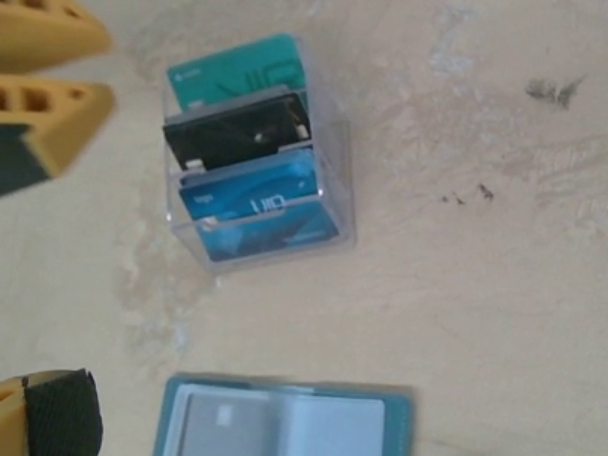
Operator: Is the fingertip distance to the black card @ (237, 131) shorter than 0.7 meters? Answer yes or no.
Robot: Yes.
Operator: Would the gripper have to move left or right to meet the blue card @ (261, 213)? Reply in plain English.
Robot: Left, as far as I can tell.
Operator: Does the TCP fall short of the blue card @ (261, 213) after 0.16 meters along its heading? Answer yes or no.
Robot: Yes.
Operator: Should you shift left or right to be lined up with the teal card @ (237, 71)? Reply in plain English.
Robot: Left, that's it.
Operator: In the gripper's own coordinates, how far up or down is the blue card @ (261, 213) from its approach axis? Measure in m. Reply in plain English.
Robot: It's 0.104 meters down in the gripper's frame.
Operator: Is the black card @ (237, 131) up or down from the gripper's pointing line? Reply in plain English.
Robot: Go down.
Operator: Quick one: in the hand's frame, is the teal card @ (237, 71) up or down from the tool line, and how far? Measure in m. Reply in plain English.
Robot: Shift 0.029 meters down.
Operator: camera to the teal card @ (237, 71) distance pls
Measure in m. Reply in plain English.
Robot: 0.367 meters or so.
